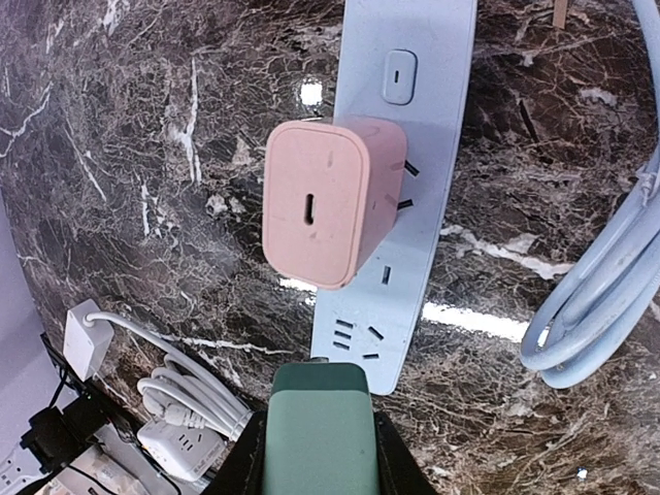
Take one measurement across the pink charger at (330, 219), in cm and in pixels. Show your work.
Actual size ≈ 4.2 cm
Edges: (326, 288), (338, 122)
Size in pixels = √((338 − 326)² + (288 − 122)²) = 166 px
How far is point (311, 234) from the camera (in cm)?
8.9
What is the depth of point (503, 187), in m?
0.125
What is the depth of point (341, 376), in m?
0.088
